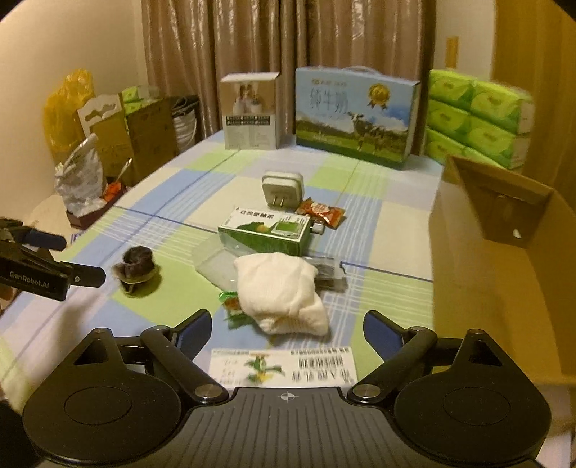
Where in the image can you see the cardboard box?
(497, 284)

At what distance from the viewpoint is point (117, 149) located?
996mm

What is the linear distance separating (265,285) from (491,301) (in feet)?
0.630

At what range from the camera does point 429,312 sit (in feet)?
0.908

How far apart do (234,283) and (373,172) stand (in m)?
0.386

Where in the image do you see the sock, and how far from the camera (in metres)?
(284,295), 0.242 metres

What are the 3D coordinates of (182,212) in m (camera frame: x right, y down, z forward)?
(-0.179, -0.064, 0.437)

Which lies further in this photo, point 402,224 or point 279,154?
point 279,154

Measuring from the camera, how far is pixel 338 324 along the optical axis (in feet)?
0.900

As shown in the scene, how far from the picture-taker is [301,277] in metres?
0.264

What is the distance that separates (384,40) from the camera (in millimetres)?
1008

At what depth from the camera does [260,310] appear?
0.786 feet

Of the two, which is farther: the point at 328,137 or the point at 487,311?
the point at 328,137

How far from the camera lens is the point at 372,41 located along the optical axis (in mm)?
1008

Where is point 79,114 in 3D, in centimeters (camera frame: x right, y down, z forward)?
(-107.6, -70.1, 95.9)

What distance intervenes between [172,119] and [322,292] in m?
1.405

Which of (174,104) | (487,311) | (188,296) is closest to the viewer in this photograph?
(487,311)

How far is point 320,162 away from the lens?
56.8cm

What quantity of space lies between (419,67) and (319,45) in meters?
0.527
